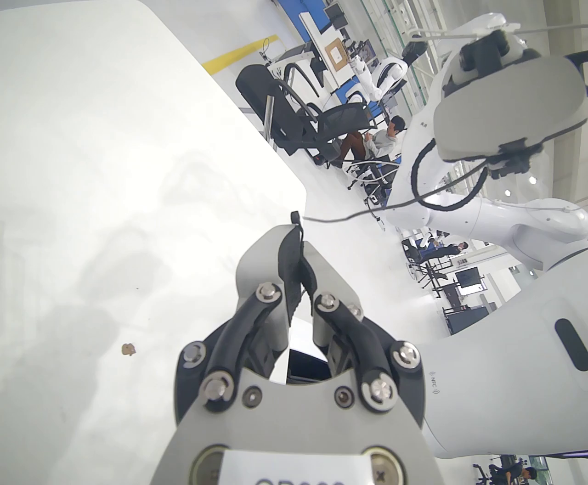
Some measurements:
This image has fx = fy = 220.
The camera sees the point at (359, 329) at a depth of 0.076 m.
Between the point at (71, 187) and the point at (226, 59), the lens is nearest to the point at (71, 187).
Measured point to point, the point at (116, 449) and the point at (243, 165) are 0.475 m apart.
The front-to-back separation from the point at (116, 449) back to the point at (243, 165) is 0.316 m.
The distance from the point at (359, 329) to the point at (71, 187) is 0.311 m.
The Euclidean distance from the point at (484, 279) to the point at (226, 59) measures 6.691 m.
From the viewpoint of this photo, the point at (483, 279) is 5.171 m away.
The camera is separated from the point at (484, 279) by 5.201 m.
